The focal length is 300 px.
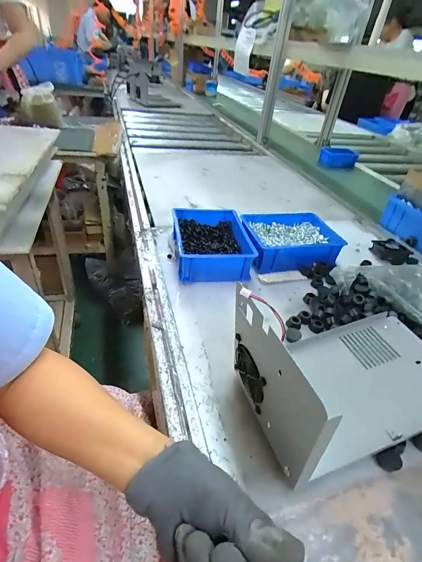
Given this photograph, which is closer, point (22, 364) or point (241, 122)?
point (22, 364)

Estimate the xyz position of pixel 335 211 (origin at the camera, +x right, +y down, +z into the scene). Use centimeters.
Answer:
(38.7, -21.7, 94.6)

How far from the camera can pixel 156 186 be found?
1009mm

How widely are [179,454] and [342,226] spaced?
0.805 m

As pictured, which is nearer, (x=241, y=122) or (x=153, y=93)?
(x=241, y=122)

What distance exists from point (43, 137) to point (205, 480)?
1137 millimetres

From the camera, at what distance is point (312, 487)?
0.324 m

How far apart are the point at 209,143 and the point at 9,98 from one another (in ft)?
2.903

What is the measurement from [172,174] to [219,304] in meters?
0.648

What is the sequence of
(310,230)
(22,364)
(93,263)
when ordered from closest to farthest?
1. (22,364)
2. (310,230)
3. (93,263)

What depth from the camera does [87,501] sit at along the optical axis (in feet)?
1.191

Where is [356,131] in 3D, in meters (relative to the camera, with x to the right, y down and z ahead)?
(1.022, -1.048, 2.140)

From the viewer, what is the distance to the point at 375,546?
0.289 metres

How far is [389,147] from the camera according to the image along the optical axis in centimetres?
193.7

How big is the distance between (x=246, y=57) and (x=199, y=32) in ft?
3.004

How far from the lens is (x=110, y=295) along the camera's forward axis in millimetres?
1498

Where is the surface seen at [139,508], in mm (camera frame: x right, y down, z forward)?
(-59, 188, 252)

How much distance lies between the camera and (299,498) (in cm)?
31.6

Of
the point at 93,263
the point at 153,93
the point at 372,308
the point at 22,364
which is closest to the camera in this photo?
the point at 22,364

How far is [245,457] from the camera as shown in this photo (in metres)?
0.345

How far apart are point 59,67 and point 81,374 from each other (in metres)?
2.102

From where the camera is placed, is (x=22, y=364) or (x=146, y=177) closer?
(x=22, y=364)

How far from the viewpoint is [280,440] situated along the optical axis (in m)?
0.319
